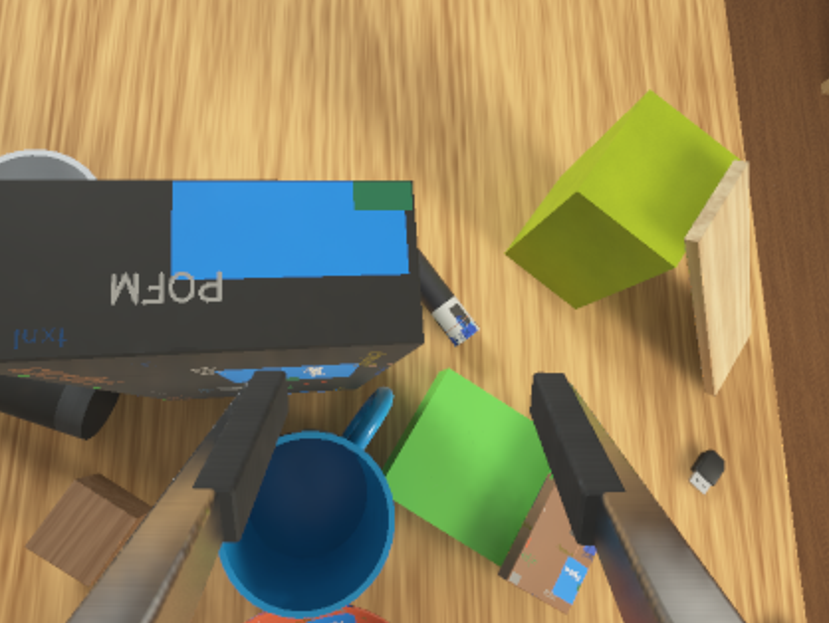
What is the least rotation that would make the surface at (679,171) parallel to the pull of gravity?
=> 90°.
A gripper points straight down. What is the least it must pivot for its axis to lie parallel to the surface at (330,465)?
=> 90°.
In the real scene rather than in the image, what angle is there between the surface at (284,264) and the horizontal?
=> 0°.
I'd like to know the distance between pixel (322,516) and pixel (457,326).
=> 15 cm.
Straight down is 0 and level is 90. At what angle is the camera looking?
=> 14°.
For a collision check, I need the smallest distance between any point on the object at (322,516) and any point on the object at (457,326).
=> 7 cm.
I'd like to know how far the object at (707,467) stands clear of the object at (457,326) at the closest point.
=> 18 cm.
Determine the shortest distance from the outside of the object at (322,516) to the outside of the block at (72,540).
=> 5 cm.
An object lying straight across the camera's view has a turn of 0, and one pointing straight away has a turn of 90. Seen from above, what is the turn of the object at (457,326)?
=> 52°.
